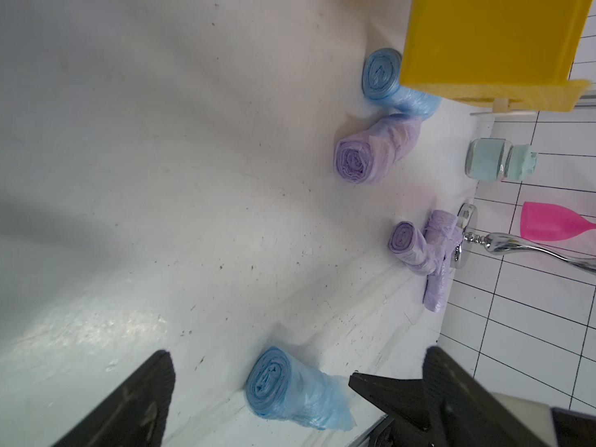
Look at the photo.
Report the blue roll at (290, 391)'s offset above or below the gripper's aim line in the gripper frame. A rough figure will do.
10cm down
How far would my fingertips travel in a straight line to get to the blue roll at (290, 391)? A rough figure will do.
11cm
